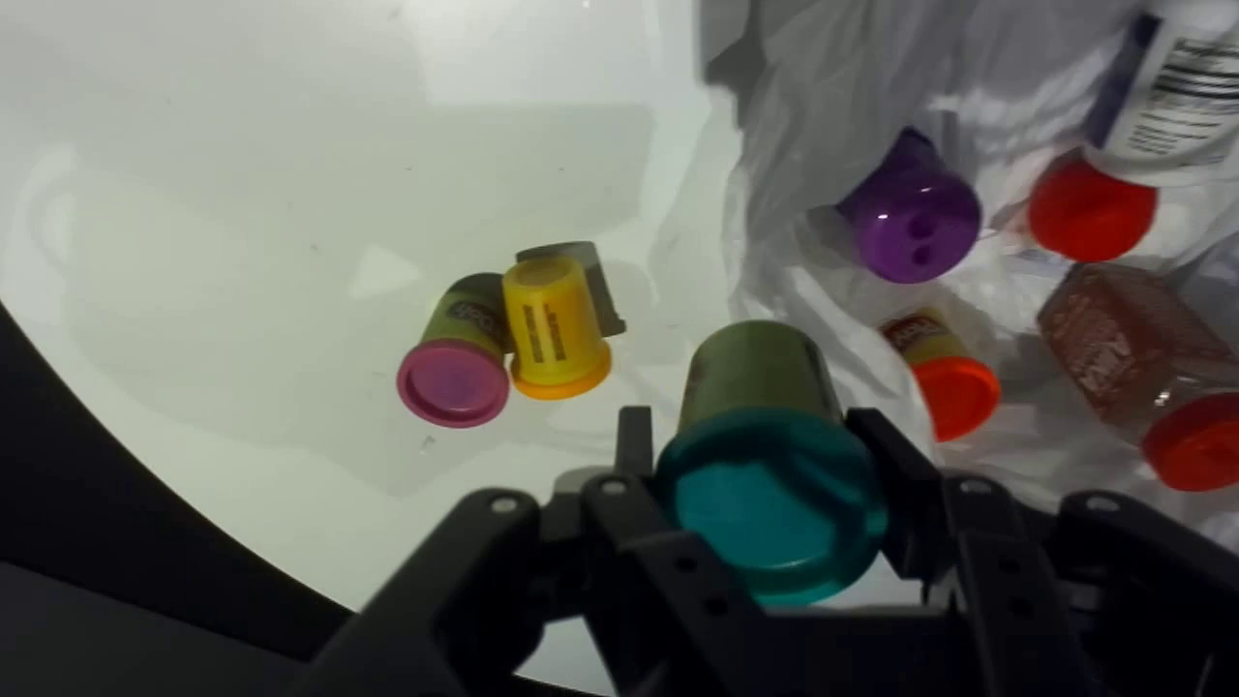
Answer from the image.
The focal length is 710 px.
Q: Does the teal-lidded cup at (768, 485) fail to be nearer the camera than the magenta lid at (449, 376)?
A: No.
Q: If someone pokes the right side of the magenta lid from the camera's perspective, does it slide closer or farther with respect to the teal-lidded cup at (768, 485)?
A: Farther.
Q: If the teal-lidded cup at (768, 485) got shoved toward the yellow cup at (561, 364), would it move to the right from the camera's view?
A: No.
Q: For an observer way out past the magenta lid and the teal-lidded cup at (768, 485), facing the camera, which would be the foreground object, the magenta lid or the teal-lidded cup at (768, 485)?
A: The magenta lid.
